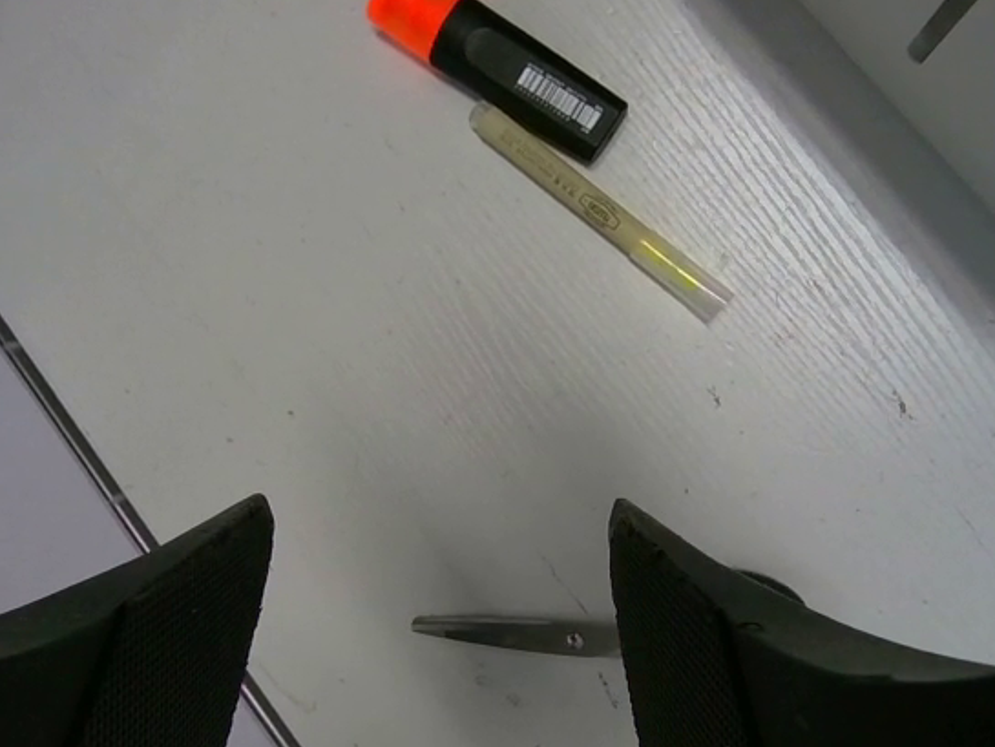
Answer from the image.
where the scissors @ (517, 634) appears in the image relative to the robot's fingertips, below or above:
below
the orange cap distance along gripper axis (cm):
20
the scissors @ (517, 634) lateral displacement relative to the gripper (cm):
right 3
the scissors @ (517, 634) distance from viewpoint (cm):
30
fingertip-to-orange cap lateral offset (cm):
left 2
